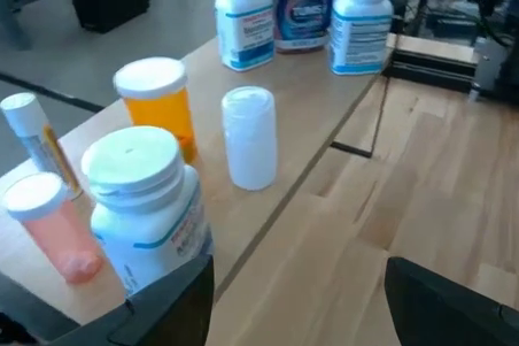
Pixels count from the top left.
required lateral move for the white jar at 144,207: left
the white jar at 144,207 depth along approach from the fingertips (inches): 2
